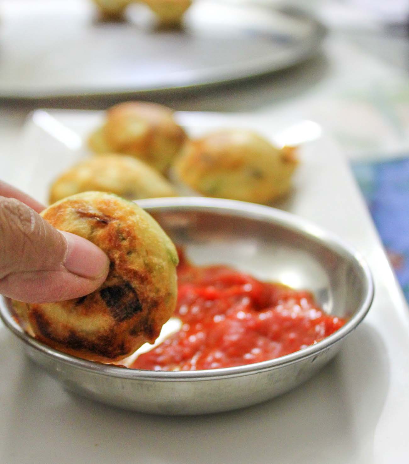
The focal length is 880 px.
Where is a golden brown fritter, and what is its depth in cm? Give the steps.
Location: (122, 286)
Edge pixels: (97, 360), (125, 200)
Apparent size = sqrt((125 - 97)^2 + (360 - 200)^2) = 162 px
Real size: about 4.1 cm
Depth = focal length * real size / apparent size = 880 * 4.1 / 162 = 22.3 cm
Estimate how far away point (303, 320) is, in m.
0.254
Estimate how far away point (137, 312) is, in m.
0.220
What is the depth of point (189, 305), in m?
0.274
